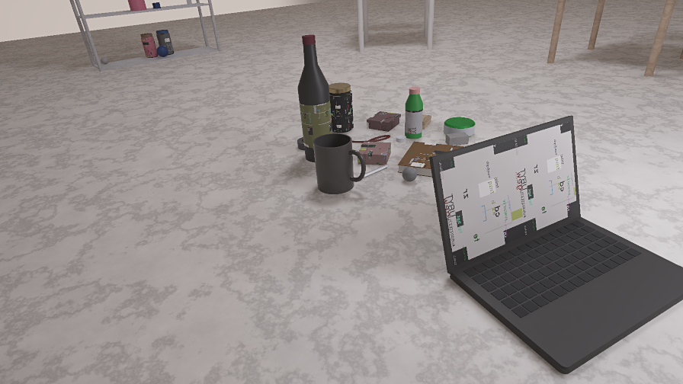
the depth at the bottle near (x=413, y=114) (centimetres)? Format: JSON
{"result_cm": 110.2}

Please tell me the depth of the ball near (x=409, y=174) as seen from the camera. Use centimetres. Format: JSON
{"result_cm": 89.8}

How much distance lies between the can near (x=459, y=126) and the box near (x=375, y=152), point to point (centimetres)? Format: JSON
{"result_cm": 27.3}

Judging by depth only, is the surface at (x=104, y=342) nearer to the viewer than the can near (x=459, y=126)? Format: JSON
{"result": true}

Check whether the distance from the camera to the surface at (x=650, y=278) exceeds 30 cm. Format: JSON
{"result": true}

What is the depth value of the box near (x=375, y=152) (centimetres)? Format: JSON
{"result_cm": 100.0}

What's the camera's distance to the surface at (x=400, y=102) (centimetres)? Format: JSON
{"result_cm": 143.8}

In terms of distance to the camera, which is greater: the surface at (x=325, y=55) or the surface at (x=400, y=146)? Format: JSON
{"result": "surface at (x=325, y=55)"}

